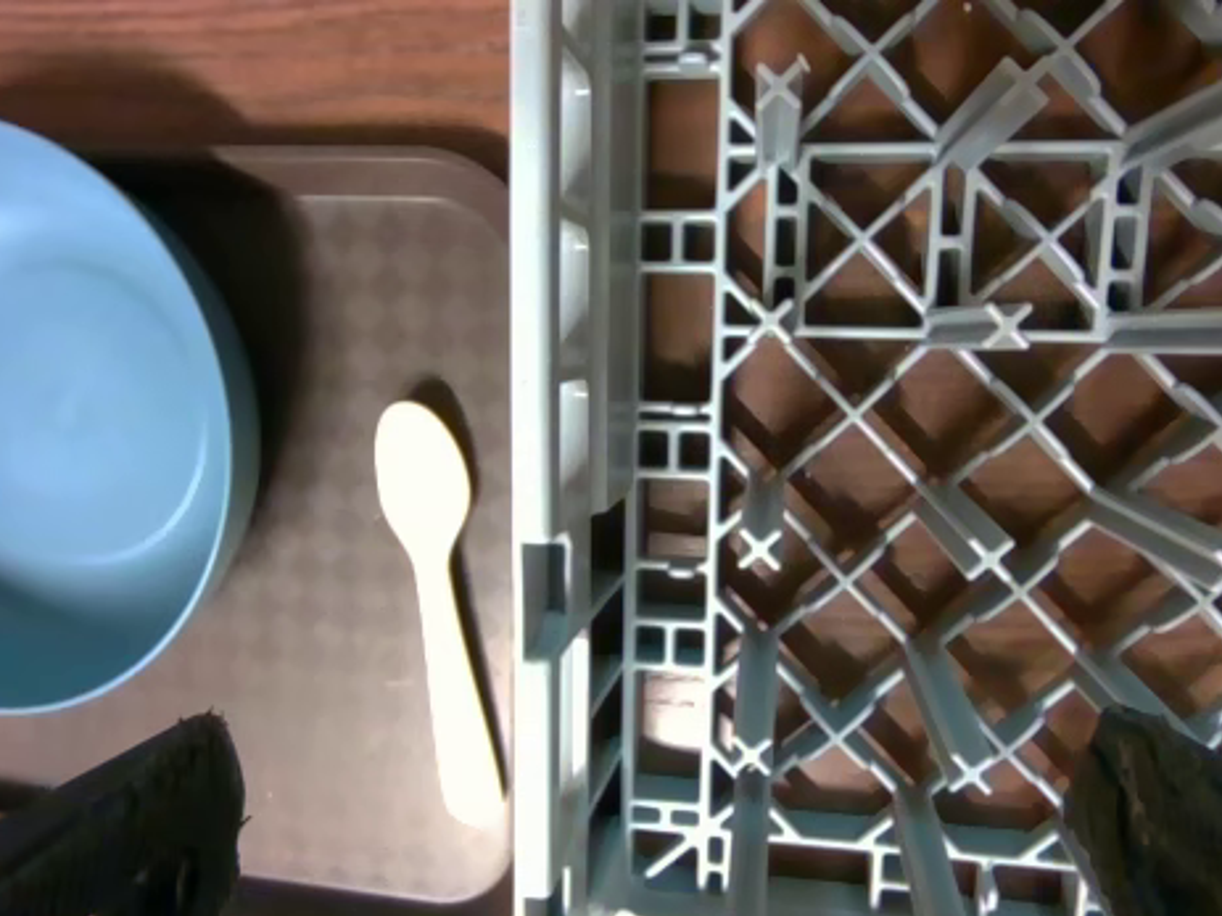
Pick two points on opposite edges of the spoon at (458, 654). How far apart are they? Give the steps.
Physical size ≈ 15.9 cm
Endpoints: (406, 403), (493, 819)
Size in pixels = √((493 − 406)² + (819 − 403)²) = 425 px
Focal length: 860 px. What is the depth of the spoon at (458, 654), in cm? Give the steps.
Depth = focal length × physical size / size in pixels = 860 × 15.9 / 425 = 32.2 cm
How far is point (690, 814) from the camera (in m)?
0.301
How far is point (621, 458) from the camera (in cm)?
26.8
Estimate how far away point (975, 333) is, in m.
0.211
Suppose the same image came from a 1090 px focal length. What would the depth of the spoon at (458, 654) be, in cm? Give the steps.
Depth = focal length × physical size / size in pixels = 1090 × 15.9 / 425 = 40.8 cm
